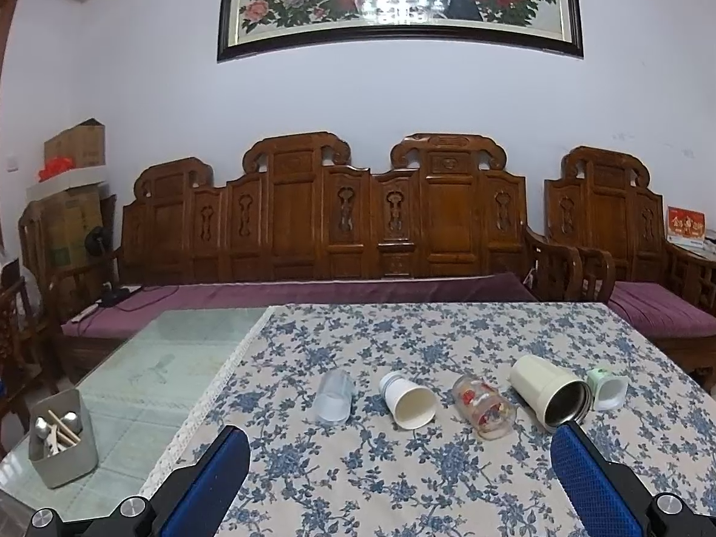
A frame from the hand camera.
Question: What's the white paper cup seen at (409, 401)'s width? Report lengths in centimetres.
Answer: 6.6 centimeters.

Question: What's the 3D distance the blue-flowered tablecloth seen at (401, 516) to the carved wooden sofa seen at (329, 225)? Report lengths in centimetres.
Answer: 144.0 centimeters.

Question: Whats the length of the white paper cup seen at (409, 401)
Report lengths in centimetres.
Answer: 9.4 centimeters.

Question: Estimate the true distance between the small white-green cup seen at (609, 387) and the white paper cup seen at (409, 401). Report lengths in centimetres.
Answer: 34.3 centimeters.

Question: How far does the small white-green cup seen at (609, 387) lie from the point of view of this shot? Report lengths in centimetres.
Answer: 55.7 centimeters.

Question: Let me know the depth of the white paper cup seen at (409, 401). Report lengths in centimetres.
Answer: 53.8 centimeters.

